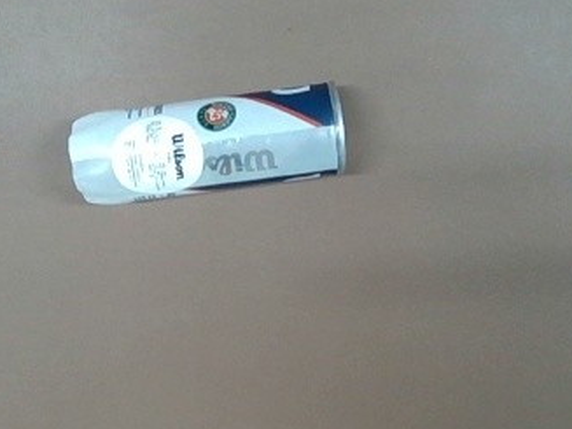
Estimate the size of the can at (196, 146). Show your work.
Physical size ≈ 20.9 cm
Edge pixels: (72, 163), (342, 127)
Size in the image = √((342 - 72)² + (163 - 127)²) = 272 px
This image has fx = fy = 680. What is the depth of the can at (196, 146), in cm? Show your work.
Distance from the camera = focal length · physical size / size in the image = 680 · 20.9 / 272 = 52.2 cm
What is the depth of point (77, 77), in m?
0.577
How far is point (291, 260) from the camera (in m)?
0.606
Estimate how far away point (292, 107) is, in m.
0.514
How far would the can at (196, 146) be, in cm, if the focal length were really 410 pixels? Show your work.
Distance from the camera = focal length · physical size / size in the image = 410 · 20.9 / 272 = 31.5 cm
